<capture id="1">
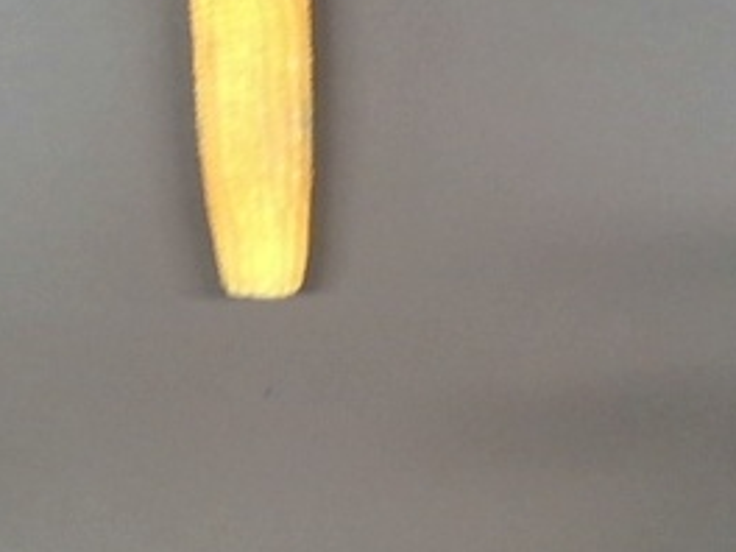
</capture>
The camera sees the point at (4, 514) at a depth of 20.7 inches.
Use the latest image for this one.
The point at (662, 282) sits 20.4 inches from the camera.
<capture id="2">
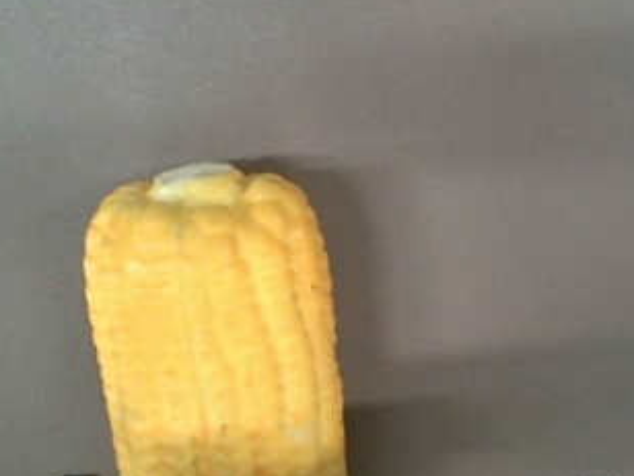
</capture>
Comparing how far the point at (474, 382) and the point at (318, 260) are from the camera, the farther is the point at (474, 382).
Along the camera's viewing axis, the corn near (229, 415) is 6.1 inches out.
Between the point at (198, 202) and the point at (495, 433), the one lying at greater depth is the point at (495, 433).
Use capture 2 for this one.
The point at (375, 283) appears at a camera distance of 7.6 inches.
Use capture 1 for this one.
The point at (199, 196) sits 19.7 inches from the camera.
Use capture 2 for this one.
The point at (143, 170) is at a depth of 7.6 inches.
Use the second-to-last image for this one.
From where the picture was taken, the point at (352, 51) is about 19.4 inches away.
